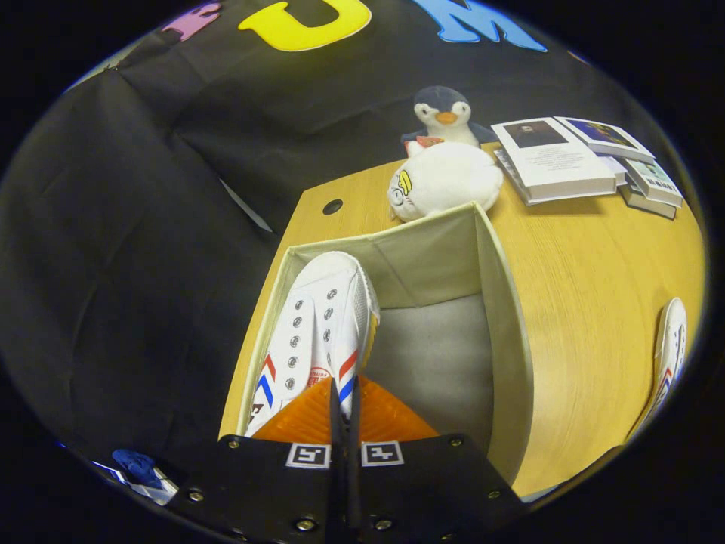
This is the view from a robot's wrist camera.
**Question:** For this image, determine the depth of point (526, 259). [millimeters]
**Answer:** 300 mm

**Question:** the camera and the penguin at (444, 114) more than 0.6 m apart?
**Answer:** nope

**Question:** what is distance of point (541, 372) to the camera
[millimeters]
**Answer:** 211 mm

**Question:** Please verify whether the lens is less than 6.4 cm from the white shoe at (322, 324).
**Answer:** nope

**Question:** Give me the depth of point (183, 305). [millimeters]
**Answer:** 653 mm

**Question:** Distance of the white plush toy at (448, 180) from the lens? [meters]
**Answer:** 0.331 m

